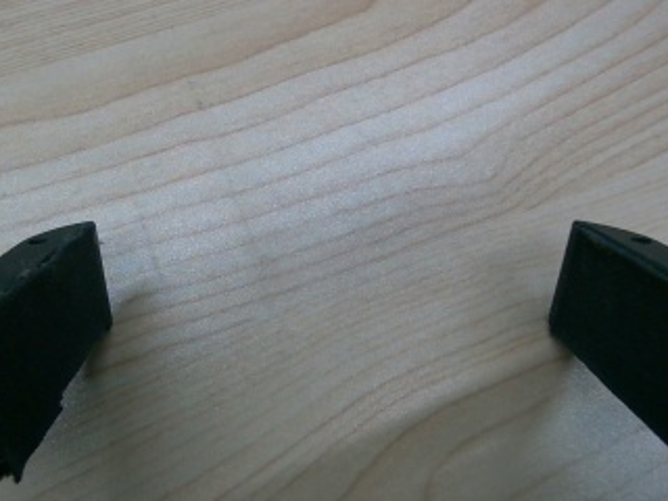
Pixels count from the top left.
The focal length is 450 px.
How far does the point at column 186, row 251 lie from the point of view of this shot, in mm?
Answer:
Around 101 mm.
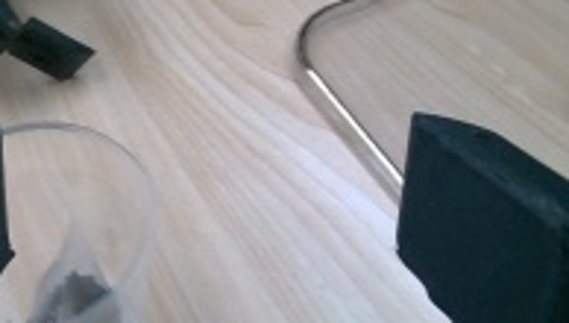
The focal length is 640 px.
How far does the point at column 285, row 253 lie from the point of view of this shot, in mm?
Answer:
Around 273 mm.
